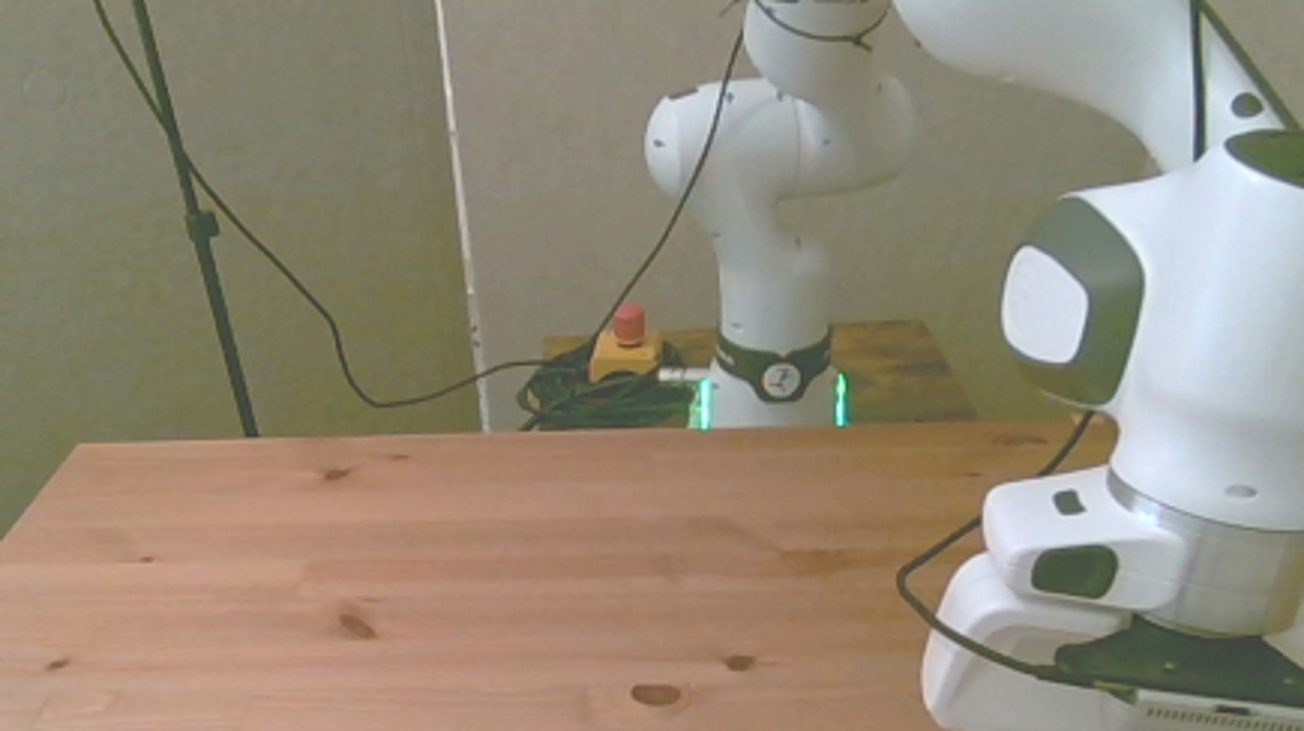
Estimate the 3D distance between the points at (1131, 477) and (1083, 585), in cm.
4.6
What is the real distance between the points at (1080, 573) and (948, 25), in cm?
31.8
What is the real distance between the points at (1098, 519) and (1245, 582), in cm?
5.7
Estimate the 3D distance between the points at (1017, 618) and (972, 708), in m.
0.05
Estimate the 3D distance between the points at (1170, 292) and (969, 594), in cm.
14.1
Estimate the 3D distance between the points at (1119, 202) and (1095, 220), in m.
0.01
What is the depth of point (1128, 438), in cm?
47.1
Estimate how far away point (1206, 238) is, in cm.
42.3
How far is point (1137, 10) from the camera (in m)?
0.58
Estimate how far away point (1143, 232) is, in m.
0.46
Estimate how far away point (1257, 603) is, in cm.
44.9
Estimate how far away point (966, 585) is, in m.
0.50
